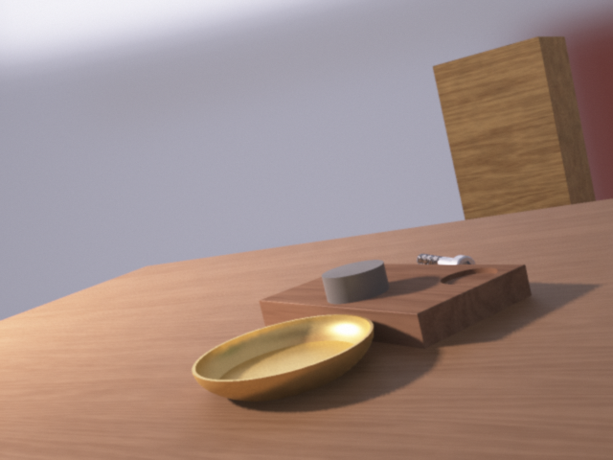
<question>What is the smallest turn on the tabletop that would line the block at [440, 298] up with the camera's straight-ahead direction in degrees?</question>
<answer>34</answer>
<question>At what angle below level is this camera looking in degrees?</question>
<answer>7</answer>
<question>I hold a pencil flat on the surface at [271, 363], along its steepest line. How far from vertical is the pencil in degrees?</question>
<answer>90</answer>
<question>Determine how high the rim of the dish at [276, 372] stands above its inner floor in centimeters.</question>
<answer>1.5</answer>
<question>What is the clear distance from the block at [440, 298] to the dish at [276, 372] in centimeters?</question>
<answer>0.5</answer>
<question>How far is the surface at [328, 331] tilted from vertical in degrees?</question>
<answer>40</answer>
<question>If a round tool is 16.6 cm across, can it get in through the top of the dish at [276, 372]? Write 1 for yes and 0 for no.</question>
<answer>0</answer>
